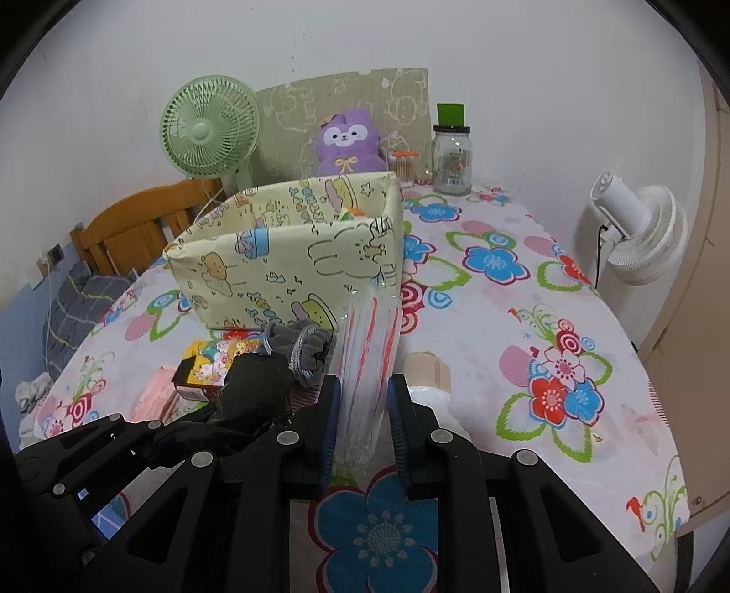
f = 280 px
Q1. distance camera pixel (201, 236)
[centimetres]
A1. around 24.2 centimetres

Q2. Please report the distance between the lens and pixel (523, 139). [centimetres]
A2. around 50.1 centimetres

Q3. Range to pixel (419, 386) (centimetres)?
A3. around 17.1 centimetres

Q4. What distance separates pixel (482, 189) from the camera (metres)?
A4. around 0.529 metres

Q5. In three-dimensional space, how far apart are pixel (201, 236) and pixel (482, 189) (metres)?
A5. around 0.545 metres

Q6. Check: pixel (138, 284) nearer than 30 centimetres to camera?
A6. nope

